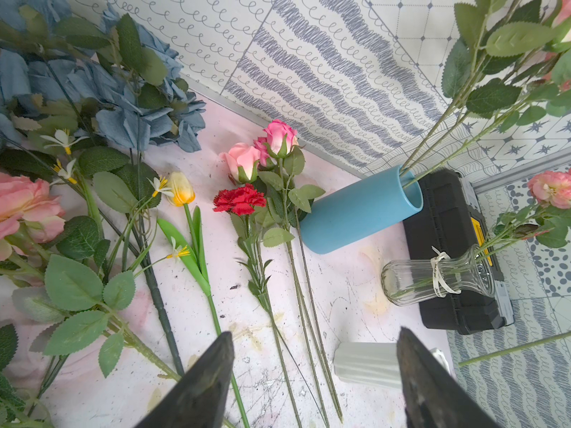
If the red carnation rolls and bumps the matte blue cylindrical vase located at x=372, y=204, does the matte blue cylindrical vase located at x=372, y=204 get pushed right or left as the camera sees it?
Right.
If you read the image row by row starting at the bottom edge, which of the white vase located at x=364, y=363 or the red carnation comes up first?
The white vase.
On which side should I place a label so it stays clear of the matte blue cylindrical vase located at x=372, y=204, left or right?
Left.
If x-coordinates increased from the right edge toward the left edge, would the red carnation have a higher x-coordinate than the white vase located at x=364, y=363?
Yes.
